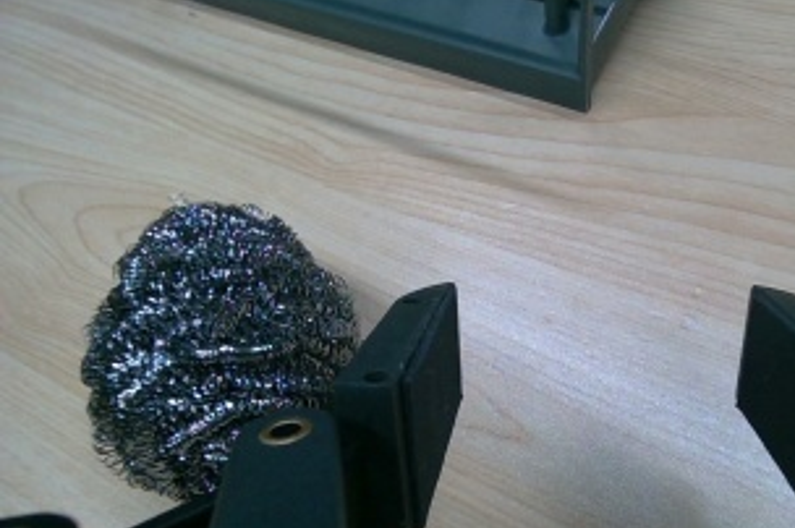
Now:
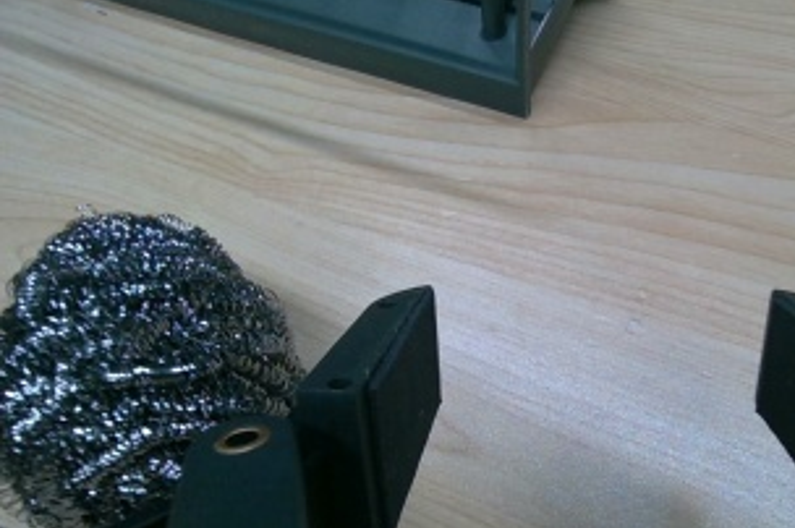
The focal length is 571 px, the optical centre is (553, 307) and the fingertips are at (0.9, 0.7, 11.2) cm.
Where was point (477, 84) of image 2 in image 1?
[539, 79]
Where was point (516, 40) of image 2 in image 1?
[578, 34]
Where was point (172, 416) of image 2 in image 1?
[251, 392]
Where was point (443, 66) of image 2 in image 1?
[506, 61]
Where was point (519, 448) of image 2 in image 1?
[570, 437]
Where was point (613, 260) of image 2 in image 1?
[669, 255]
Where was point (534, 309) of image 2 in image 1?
[590, 303]
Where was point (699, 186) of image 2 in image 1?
[761, 183]
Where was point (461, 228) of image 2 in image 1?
[519, 221]
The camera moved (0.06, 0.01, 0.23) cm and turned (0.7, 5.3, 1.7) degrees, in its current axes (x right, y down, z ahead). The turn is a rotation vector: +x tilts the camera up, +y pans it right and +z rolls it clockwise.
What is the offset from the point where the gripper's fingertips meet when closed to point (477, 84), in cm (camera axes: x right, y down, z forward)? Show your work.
Same point in image 1: (539, 79)
Lens distortion: small
Corrected for the turn = (539, 79) rotated by (-0.7, -5.3, -1.7) degrees = (479, 87)
Shift in y = 87 - 84 = 3 px, too small to triangulate
Estimated depth: about 19.8 cm
Right of the camera = (x - centre x) * depth / focal length = (477 - 553) * 19.8 / 571 = -2.6 cm
Down from the camera = (y - centre y) * depth / focal length = (84 - 307) * 19.8 / 571 = -7.7 cm
Offset = (right, down, depth) - fingertips = (-2.6, -7.7, 19.8) - (0.9, 0.7, 11.2) = (-3.5, -8.4, 8.6) cm
If I closed now, would that point be between the fingertips? no
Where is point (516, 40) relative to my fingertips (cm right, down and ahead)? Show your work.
Same point in image 1: (578, 34)
Lens distortion: small
Corrected for the turn = (578, 34) rotated by (-0.7, -5.3, -1.7) degrees = (517, 42)
Shift in y = 42 - 40 = 2 px, too small to triangulate
Estimated depth: about 18.2 cm
Right of the camera = (x - centre x) * depth / focal length = (516 - 553) * 18.2 / 571 = -1.2 cm
Down from the camera = (y - centre y) * depth / focal length = (40 - 307) * 18.2 / 571 = -8.5 cm
Offset = (right, down, depth) - fingertips = (-1.2, -8.5, 18.2) - (0.9, 0.7, 11.2) = (-2.1, -9.2, 7.0) cm
If I closed now, would that point be between the fingertips? no
